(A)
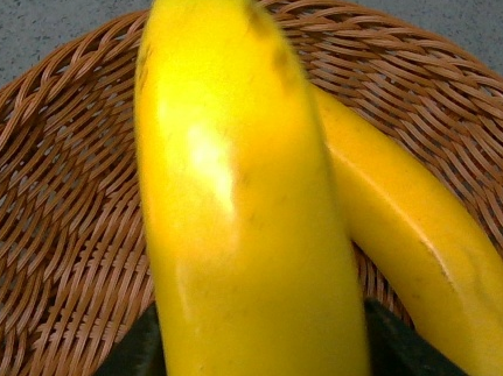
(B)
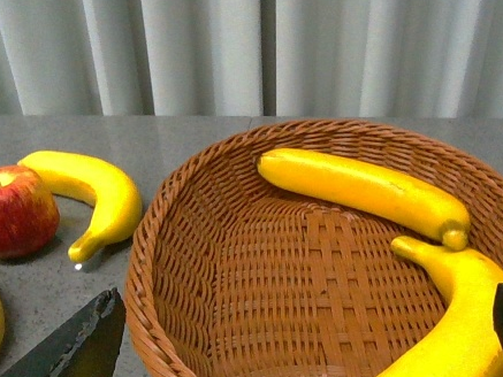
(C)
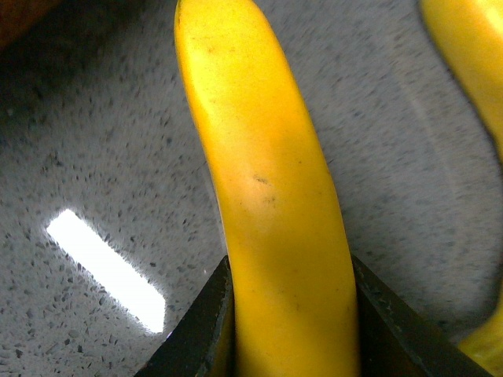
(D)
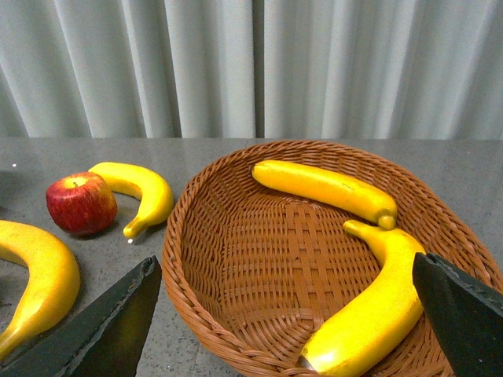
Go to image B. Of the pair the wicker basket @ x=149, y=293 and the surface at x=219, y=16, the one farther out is the surface at x=219, y=16.
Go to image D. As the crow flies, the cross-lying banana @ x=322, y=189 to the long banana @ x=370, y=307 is 0.181 metres.
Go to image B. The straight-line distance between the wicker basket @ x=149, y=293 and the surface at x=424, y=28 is 0.559 metres.
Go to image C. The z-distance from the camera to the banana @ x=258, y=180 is 0.075 metres.
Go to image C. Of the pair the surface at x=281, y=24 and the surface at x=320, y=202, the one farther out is the surface at x=281, y=24.
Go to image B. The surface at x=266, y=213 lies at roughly 0.405 metres from the camera.
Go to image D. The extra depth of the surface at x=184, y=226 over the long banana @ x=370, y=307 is 0.064 metres.
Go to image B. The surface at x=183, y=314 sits 0.277 metres from the camera.
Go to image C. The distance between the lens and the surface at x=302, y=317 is 0.071 metres.
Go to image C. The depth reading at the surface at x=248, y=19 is 0.085 metres.
